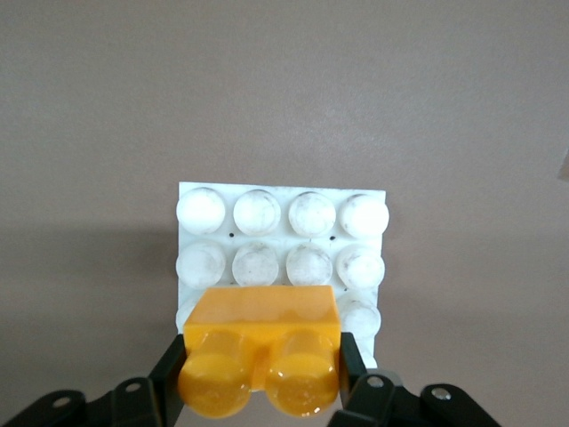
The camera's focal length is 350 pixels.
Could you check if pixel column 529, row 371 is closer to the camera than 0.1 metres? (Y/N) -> N
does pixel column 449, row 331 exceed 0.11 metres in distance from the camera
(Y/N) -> Y
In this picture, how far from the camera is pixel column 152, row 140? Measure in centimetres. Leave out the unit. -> 20.7
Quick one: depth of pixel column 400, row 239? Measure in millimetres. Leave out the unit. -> 223
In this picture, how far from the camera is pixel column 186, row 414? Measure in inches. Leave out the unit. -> 9.0
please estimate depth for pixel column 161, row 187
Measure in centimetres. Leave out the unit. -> 21.0
